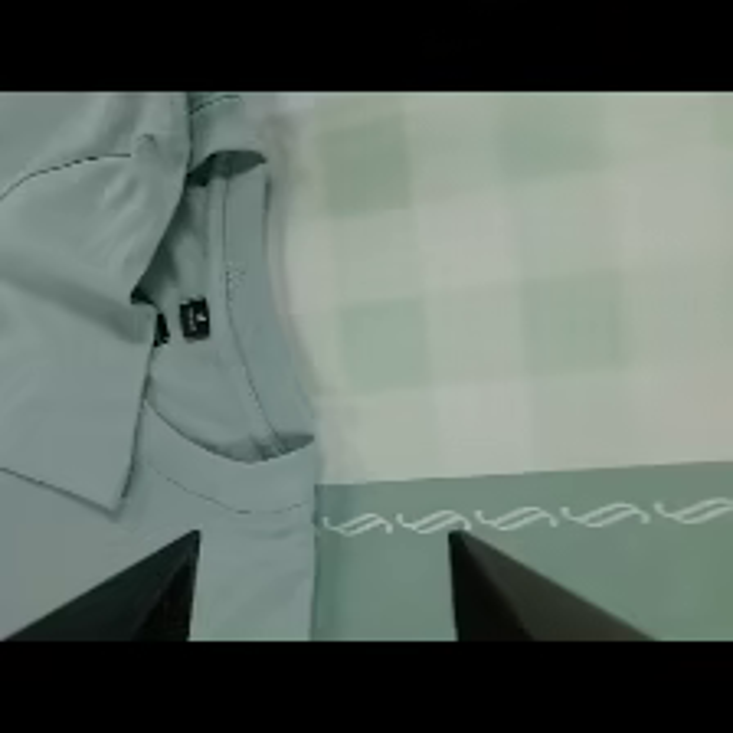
**I need to know which is nearer the camera, the point at x=31, y=309 or the point at x=449, y=364. Tell me briefly.**
The point at x=449, y=364 is nearer the lens.

**How far does the point at x=724, y=561 lie from the point of view of this shot? Tell me briefly.**
It's 299 millimeters away.

**what is distance of the point at x=122, y=348 to the camera
Tell me briefly.**
Its depth is about 401 millimeters.

**The point at x=116, y=567 is it farther from camera than the point at x=626, y=188? Return a boolean.**
true

**Measure the point at x=626, y=188 to the point at x=31, y=309, straight line. Tell me briefly.**
approx 311 millimeters

**The point at x=364, y=345: more than 100 millimeters from the lens or not? Return a boolean.**
true

**how far away is the point at x=122, y=348 from the point at x=449, y=364
Tell me briefly.**
About 176 millimeters apart.

**how far is the point at x=724, y=561 from the point at x=364, y=345 in real life
Tell me briefly.**
They're about 175 millimeters apart.

